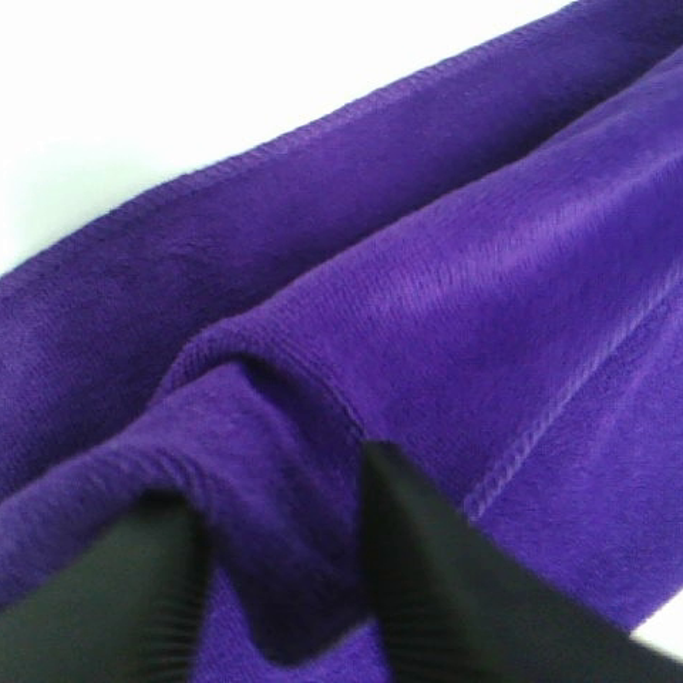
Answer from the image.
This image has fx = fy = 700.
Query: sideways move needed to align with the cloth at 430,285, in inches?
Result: 1.2 in to the right, roughly.
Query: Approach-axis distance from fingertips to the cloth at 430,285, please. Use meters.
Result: I'd say 0.031 m.
